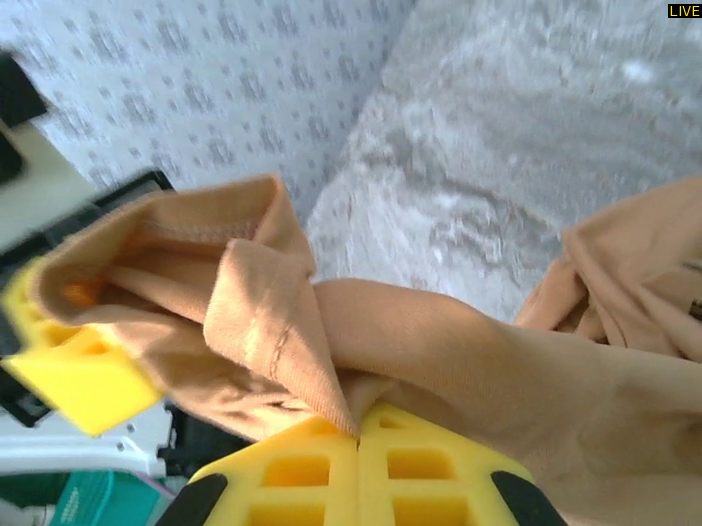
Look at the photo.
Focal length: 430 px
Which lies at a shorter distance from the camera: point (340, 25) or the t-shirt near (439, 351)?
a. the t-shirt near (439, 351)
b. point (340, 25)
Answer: a
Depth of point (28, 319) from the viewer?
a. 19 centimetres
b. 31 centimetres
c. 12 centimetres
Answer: c
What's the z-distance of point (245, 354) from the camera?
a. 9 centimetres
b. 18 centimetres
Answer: a
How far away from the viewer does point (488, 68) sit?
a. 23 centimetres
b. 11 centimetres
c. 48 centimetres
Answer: c
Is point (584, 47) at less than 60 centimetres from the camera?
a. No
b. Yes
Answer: b
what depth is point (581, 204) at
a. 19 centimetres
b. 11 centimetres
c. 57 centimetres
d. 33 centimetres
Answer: d
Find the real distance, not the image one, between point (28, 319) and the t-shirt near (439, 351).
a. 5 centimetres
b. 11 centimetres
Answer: b
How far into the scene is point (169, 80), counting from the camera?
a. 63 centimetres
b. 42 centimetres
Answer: a
